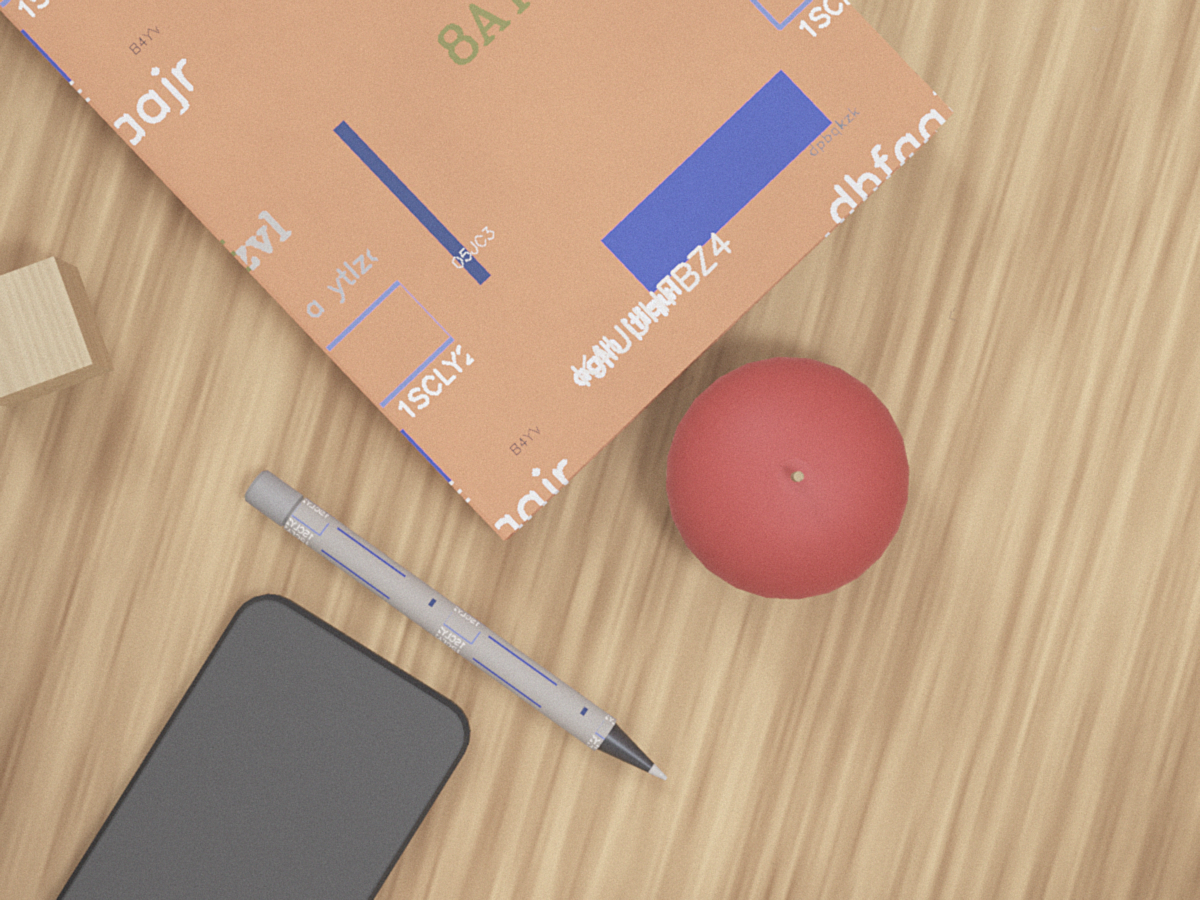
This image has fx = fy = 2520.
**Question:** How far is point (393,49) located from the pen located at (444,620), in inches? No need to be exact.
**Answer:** About 6 inches apart.

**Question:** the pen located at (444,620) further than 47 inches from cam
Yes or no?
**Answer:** no

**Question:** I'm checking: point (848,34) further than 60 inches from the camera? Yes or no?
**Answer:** no

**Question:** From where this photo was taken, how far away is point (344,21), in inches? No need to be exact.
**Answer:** 26 inches, roughly.

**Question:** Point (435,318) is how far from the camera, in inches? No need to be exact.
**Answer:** Looks like 26 inches.

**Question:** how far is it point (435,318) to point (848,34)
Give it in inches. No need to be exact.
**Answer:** Estimated: 5 inches.

